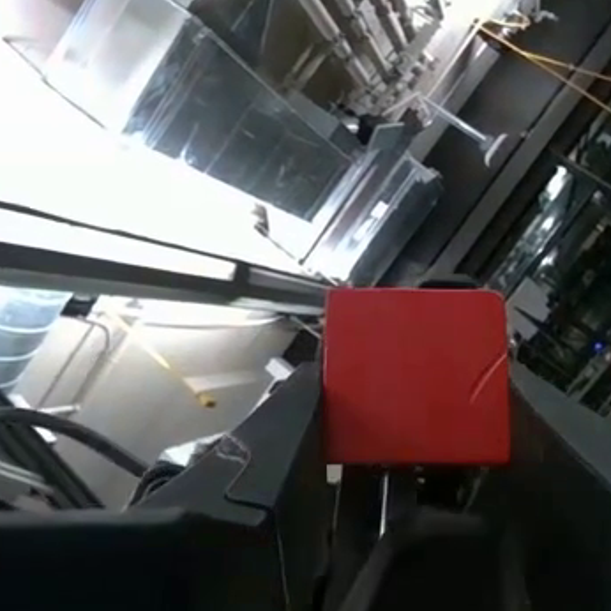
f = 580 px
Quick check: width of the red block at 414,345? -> around 3.0 cm
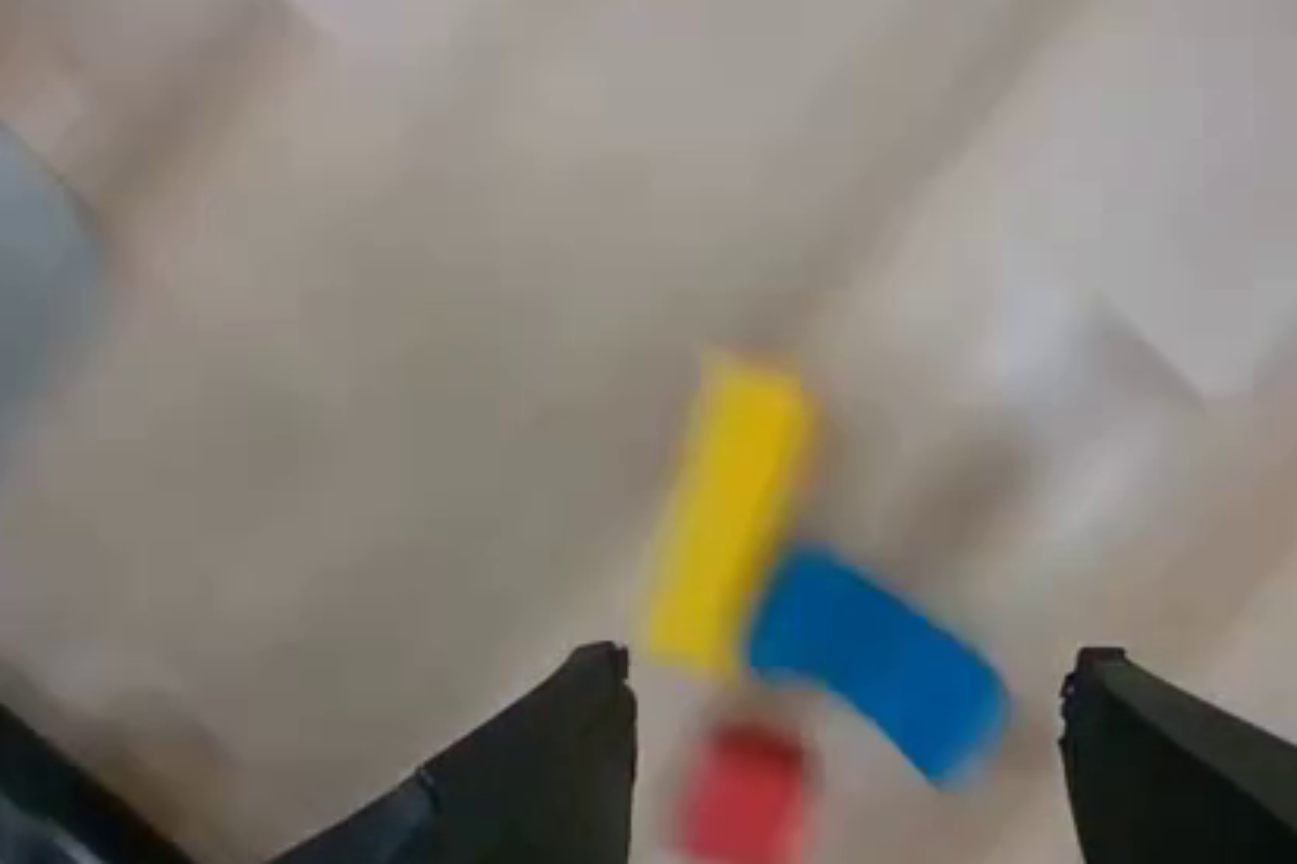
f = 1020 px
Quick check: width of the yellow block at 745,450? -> around 3.0 cm
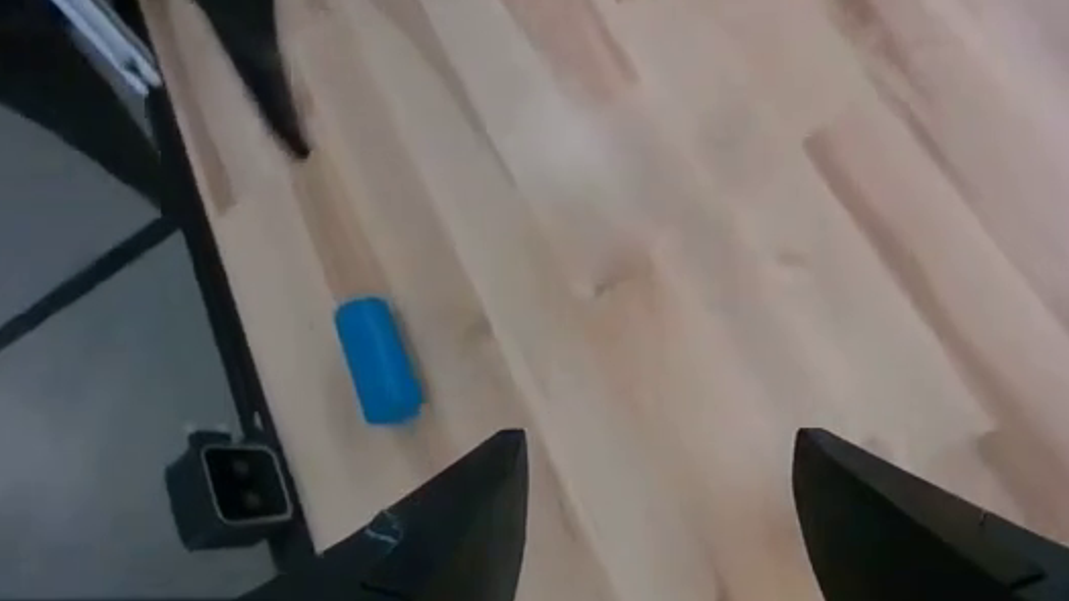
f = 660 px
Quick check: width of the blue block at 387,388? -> around 2.9 cm
